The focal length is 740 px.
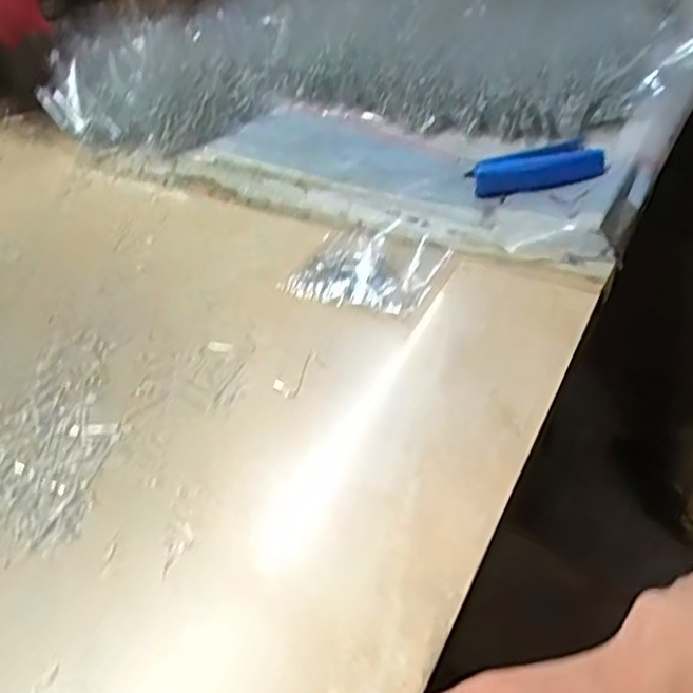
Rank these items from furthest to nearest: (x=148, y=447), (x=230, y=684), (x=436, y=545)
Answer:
(x=148, y=447) > (x=436, y=545) > (x=230, y=684)

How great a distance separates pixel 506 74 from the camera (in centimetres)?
62.9

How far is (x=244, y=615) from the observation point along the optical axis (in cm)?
33.2

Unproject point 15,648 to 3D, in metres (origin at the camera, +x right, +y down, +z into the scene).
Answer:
(-0.148, 0.135, 0.328)

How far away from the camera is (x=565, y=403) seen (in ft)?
3.74

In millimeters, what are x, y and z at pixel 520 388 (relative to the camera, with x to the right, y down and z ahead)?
(100, 24, 423)

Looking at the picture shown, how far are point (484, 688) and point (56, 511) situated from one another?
0.781ft

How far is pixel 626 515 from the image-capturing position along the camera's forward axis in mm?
1208

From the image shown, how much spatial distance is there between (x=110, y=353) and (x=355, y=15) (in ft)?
1.40

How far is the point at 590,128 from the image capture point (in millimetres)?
637

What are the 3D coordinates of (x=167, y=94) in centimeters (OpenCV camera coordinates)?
(-15.5, -21.7, 64.0)

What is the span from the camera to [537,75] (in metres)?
0.62

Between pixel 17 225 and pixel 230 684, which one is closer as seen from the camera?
pixel 230 684

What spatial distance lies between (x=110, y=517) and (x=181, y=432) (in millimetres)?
61

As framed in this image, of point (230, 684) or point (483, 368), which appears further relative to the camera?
point (483, 368)

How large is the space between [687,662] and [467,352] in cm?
23.1

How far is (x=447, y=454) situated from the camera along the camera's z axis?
15.59 inches

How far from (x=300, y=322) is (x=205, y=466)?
120 millimetres

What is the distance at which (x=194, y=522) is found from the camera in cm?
37.1

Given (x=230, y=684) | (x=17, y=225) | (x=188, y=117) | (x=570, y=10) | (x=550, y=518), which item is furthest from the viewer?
(x=550, y=518)

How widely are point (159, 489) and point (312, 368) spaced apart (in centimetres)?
11.5

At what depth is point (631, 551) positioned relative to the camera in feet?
4.02

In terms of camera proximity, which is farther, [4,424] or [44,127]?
[44,127]
